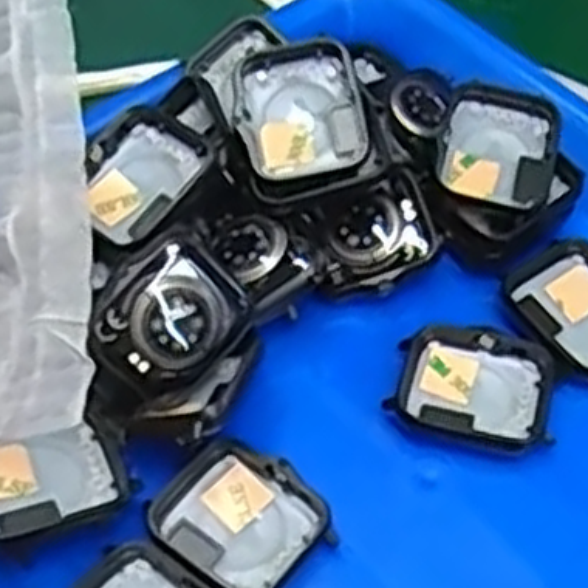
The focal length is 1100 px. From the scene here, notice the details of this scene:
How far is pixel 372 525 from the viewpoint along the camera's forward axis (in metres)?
0.30

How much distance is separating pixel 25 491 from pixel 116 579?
0.04 meters

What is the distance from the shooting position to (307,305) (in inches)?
13.43

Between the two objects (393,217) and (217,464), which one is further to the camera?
(393,217)

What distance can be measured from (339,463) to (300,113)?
0.362 ft

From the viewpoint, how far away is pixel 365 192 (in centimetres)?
34.2

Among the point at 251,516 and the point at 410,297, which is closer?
the point at 251,516

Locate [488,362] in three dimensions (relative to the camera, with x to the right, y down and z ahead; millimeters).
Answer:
(59, 21, 329)

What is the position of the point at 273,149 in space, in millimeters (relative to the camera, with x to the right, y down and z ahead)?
(-6, -44, 338)

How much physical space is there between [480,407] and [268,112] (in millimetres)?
112

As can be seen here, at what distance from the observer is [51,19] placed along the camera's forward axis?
0.31m

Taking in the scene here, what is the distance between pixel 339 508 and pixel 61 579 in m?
0.08

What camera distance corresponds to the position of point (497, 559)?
0.964 feet

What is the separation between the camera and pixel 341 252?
1.116 feet

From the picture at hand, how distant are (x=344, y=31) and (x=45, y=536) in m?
0.21

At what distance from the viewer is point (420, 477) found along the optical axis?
12.17 inches

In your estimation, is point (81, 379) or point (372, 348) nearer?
point (81, 379)

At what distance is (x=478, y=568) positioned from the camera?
293mm

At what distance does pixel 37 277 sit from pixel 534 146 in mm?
166

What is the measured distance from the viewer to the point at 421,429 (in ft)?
1.04

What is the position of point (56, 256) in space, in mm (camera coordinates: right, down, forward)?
(-63, -10, 291)
